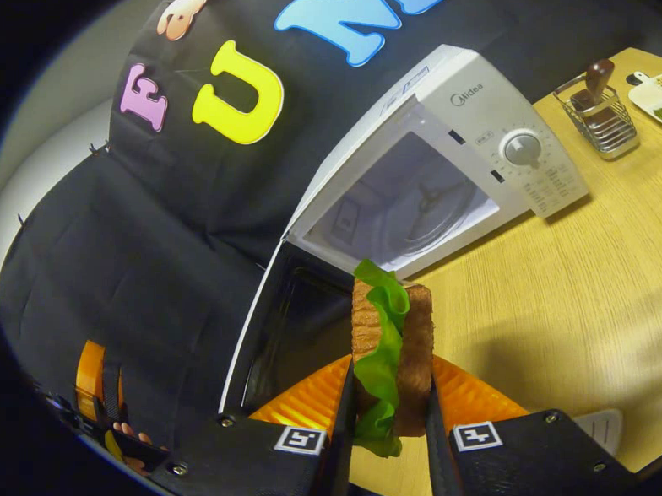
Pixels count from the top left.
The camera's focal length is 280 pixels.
Tell me the distance between point [217, 374] and point [279, 306]. Give it in inches. Answer: 37.3
Say whether point [241, 394] sits closer to the lens than the white microwave located at [486, 116] does. Write 1 for yes and 0 for no. Answer: 0
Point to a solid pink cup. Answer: not in view
what is distance of point [377, 89] to the camera
Give it in inches. Answer: 20.2
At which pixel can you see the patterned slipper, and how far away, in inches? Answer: not in view
